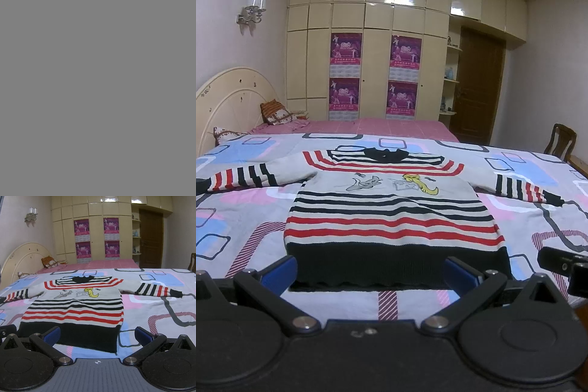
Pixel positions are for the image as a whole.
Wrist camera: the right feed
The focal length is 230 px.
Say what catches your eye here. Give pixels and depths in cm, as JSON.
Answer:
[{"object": "striped sweater", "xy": [391, 217], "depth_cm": 43.4}, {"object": "patterned bed", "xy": [211, 229], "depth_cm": 32.6}]

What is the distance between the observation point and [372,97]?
106.16 inches

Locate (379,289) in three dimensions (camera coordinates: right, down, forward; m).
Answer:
(-0.016, 0.129, 0.292)

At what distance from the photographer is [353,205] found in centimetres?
45.5

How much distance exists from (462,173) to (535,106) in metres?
2.863

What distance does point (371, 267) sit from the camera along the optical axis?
1.052ft

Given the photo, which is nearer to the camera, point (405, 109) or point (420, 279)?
point (420, 279)

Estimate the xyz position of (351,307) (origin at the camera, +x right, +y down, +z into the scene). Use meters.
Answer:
(-0.050, 0.143, 0.261)

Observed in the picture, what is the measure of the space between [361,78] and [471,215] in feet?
8.667

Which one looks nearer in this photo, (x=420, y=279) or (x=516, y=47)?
(x=420, y=279)

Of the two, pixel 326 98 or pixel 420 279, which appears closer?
pixel 420 279

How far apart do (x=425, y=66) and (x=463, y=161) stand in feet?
7.734

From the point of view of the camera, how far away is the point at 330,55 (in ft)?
7.664

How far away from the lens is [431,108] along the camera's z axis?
285.1 cm

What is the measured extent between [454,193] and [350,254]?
32.1cm

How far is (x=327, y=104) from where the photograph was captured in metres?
2.668

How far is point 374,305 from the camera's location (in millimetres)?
269

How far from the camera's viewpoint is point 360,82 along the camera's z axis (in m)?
2.576
